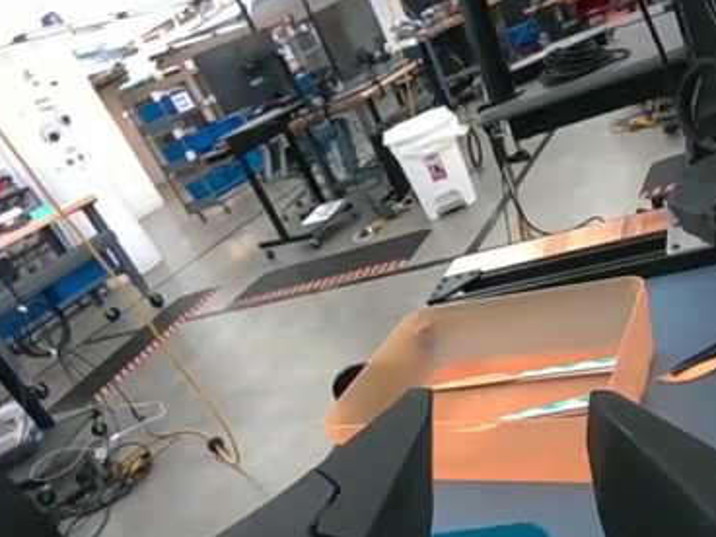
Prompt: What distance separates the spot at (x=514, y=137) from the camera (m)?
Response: 1.08 m

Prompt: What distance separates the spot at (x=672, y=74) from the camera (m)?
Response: 0.89 m

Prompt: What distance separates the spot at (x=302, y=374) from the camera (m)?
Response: 3.11 m

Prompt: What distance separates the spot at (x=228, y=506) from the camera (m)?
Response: 2.39 m

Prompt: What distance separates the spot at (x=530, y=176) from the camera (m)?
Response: 3.98 m

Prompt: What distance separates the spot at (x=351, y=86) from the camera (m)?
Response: 5.32 m

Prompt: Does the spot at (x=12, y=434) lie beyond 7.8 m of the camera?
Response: no

